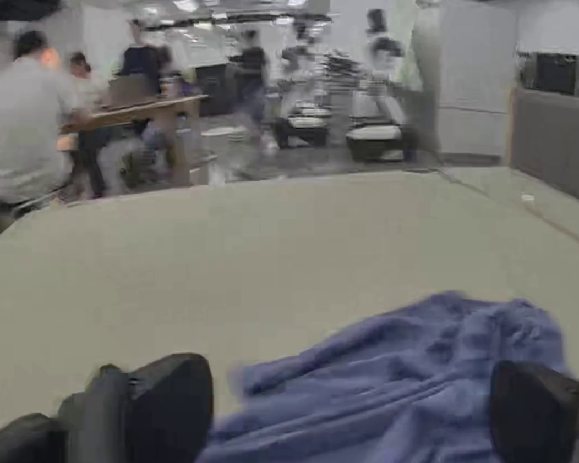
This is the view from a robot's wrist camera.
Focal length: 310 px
Need depth of the spot at (486,272) from the camera.

roughly 0.49 m

Compare the depth of the spot at (415,161) and the spot at (212,16). Which is farther?

the spot at (212,16)

I'd like the distance from the camera to the spot at (87,334).

roughly 0.43 m

As seen in the photo, which lies farther from the camera: the spot at (91,94) or the spot at (355,160)?

the spot at (355,160)

the depth at the spot at (377,96)?

roughly 2.79 m

